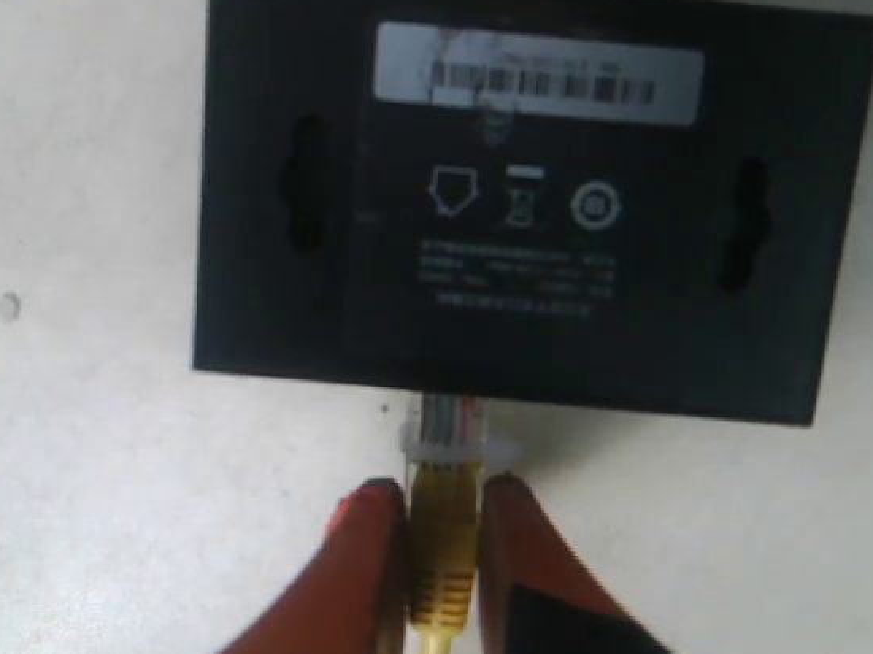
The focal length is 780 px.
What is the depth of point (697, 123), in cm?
9.5
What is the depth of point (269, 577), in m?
0.140
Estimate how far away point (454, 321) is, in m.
0.102
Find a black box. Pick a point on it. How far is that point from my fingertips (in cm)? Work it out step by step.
Where the fingertips would meet: pixel (446, 533), depth: about 12.0 cm
Black box: pixel (534, 186), depth: about 9.7 cm
Forward = object depth - fingertip depth = 9.7 - 12.0 = -2.3 cm
Right of the fingertips: about 1.1 cm
Down from the fingertips: about -4.9 cm
Straight-line distance = sqrt(forward^2 + right^2 + down^2) = sqrt((-2.3)^2 + 1.1^2 + (-4.9)^2) = 5.5 cm
